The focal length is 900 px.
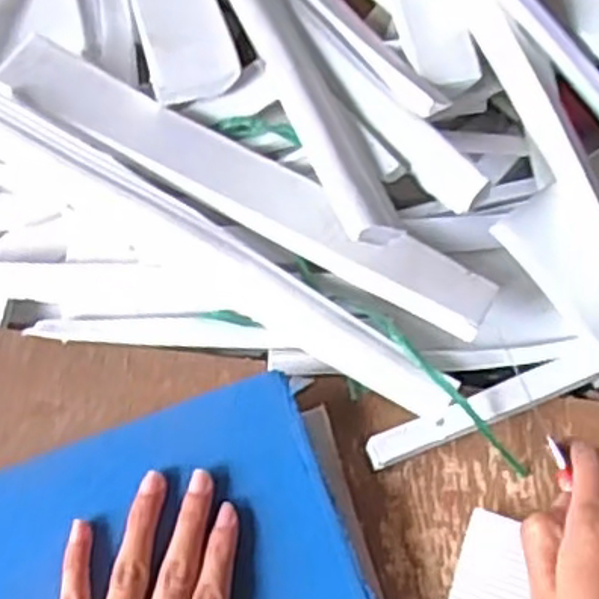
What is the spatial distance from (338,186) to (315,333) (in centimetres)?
8.5

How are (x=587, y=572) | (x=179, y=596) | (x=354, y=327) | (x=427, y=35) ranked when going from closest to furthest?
(x=587, y=572) < (x=179, y=596) < (x=354, y=327) < (x=427, y=35)

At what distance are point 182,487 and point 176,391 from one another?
0.065m

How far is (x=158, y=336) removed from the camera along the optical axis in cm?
48.6

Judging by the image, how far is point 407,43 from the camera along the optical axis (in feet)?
1.664

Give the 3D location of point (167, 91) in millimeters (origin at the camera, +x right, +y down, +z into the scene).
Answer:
(-70, -110, 474)

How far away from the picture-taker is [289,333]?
0.470 m

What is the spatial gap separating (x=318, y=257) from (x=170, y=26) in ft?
0.548

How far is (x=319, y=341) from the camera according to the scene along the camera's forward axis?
468 mm

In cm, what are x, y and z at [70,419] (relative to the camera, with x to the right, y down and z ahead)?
(-12.1, 6.3, 47.0)

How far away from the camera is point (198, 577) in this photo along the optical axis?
40.6cm

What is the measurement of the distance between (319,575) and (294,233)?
0.558ft

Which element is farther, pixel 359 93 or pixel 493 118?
pixel 493 118

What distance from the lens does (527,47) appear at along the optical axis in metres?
0.478

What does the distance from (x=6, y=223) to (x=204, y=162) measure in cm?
12.5

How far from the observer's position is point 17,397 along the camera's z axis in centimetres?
47.4

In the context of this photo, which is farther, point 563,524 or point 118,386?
point 118,386

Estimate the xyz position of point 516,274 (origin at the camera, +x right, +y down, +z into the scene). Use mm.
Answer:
(113, -13, 473)

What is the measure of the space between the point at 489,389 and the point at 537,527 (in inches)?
4.20

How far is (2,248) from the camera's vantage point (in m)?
0.513

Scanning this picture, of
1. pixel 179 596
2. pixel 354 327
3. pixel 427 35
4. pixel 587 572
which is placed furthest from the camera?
pixel 427 35

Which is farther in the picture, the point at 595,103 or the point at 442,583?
the point at 595,103

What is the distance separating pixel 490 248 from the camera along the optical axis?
0.473 meters
